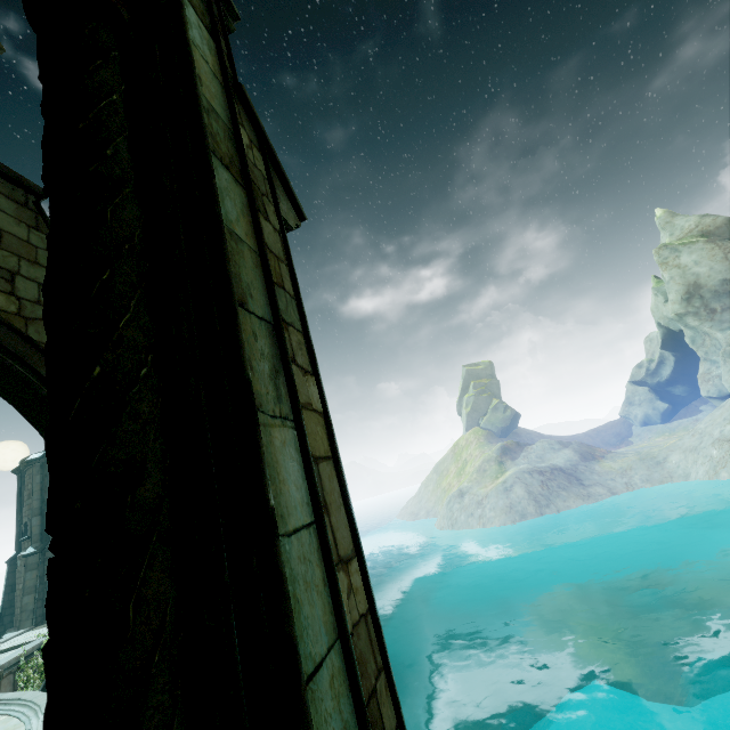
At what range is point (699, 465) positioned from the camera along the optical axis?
33.9 m

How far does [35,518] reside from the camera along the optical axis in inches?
869

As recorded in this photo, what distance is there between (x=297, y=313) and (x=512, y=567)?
3800 cm

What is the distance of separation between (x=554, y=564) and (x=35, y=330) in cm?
3715

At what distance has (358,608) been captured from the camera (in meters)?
1.95

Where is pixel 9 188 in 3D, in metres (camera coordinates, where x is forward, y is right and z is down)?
(5.12, -4.98, -2.47)

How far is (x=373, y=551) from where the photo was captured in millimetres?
65125

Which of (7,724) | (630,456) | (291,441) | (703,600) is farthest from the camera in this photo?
(630,456)

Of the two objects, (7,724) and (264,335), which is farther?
(7,724)

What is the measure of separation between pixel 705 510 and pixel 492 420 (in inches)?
1468

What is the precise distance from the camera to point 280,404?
5.76 feet

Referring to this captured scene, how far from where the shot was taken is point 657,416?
57156 millimetres

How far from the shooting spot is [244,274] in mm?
1878

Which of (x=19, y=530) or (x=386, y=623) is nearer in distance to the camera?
(x=19, y=530)

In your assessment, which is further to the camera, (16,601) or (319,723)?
(16,601)

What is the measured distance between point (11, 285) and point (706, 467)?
153 feet

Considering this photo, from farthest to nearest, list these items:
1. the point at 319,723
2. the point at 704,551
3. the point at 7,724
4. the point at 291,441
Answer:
1. the point at 704,551
2. the point at 7,724
3. the point at 291,441
4. the point at 319,723

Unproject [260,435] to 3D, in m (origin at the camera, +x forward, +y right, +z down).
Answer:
(1.44, -0.41, 0.28)

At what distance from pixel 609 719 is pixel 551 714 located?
407cm

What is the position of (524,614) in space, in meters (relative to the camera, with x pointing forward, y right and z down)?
(28.67, 12.50, 19.58)

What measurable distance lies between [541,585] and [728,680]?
17332mm

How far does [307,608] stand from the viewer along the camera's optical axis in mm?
1397

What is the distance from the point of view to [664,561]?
27031 millimetres
